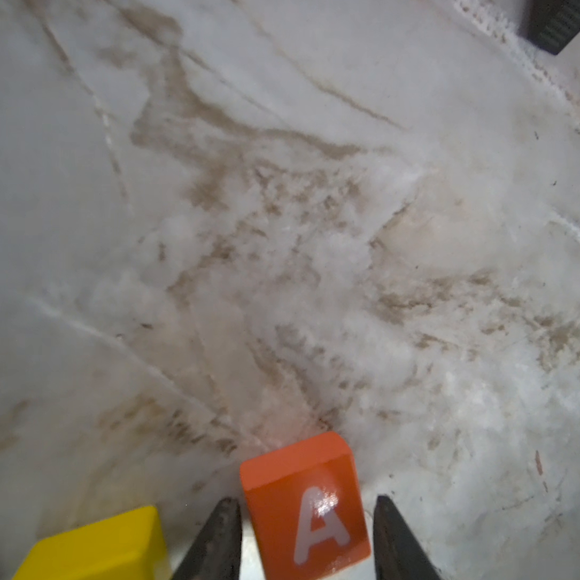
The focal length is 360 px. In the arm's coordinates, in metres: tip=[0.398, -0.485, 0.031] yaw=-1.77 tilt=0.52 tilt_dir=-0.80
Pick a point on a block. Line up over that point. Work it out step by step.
Block: pixel (303, 522)
Where the gripper would land: (310, 515)
Offset right in the picture ≈ -0.004 m
Offset up in the picture ≈ 0.002 m
Picture right, in the arm's axes = (cos(yaw), sin(yaw)) = (cos(-1.77), sin(-1.77)) = (-0.198, -0.980)
Picture up, in the arm's axes = (-sin(yaw), cos(yaw)) = (0.980, -0.198)
Move = offset right × picture right + offset up × picture up = -0.004 × (-0.198, -0.980) + 0.002 × (0.980, -0.198) = (0.003, 0.004) m
New position = tip + move = (0.398, -0.485) + (0.003, 0.004) = (0.401, -0.481) m
Distance to move = √(0.003² + 0.004²) = 0.005 m
Lined up before moving (within 0.02 m)? 0.005 < 0.02, so yes
